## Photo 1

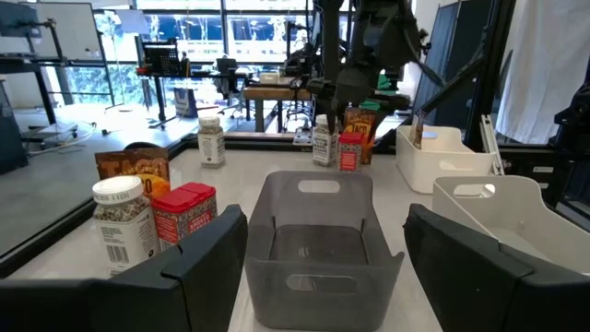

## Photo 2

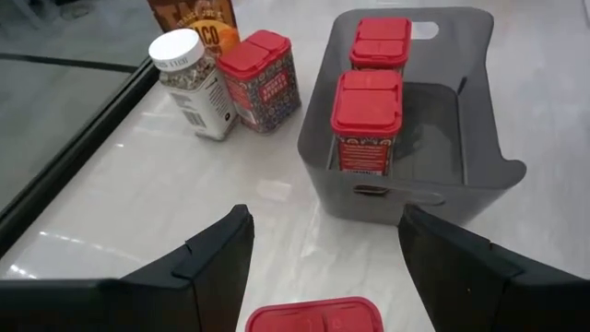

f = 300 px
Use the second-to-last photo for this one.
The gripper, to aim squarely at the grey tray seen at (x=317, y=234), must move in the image down.
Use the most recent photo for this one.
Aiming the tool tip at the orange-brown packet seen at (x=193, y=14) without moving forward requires 5.0 inches to the left and 4.2 inches up.
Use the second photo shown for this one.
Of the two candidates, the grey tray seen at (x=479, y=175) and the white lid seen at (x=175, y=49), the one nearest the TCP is the grey tray.
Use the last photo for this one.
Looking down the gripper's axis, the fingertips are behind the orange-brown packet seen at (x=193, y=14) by 10.8 inches.
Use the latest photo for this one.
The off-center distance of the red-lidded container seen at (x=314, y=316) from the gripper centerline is 0.1 inches to the left.
